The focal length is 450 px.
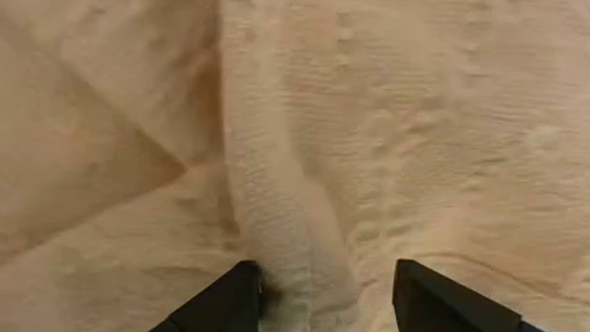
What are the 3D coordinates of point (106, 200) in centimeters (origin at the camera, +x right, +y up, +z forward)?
(-4.9, -0.9, 11.5)

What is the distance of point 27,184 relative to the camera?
110 mm

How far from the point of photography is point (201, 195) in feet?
0.38

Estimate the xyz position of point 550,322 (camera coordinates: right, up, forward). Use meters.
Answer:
(0.087, -0.054, 0.154)

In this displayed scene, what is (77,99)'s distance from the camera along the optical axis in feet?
0.36

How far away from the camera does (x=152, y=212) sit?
4.56 inches

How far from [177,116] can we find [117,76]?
1.7 cm

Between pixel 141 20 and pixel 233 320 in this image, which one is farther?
pixel 141 20

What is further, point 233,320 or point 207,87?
point 207,87

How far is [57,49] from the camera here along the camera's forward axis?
0.10 metres

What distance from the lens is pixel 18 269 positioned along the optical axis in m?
0.11

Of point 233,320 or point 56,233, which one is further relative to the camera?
point 56,233

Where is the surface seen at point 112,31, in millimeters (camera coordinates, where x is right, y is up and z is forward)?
(-42, 31, 104)

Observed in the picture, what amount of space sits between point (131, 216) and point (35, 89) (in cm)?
3.8

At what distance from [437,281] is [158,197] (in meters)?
0.07

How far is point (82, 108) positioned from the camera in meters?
0.11

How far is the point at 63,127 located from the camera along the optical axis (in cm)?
11.0

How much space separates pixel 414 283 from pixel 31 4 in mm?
102

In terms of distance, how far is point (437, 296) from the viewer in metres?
0.08
